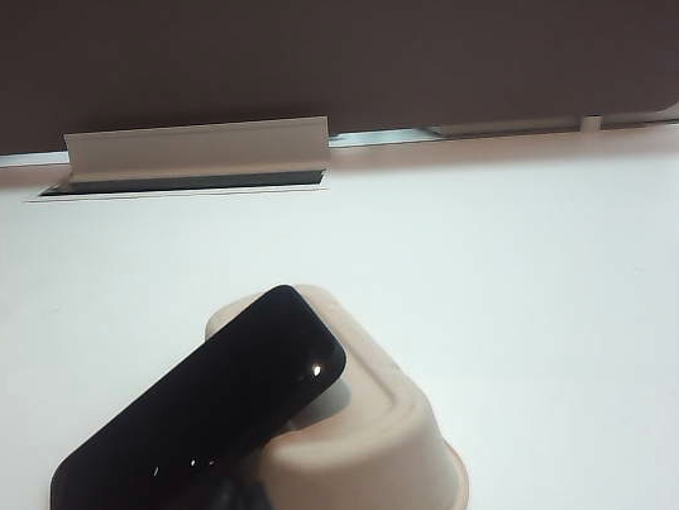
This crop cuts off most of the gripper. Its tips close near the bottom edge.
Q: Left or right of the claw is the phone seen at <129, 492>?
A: Going by the photo, left.
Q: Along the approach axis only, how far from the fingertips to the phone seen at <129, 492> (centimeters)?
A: Close to 10.8 centimetres.
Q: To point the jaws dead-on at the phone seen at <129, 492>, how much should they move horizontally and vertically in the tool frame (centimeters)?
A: You'd move 6.9 centimetres to the left and 13.5 centimetres down.
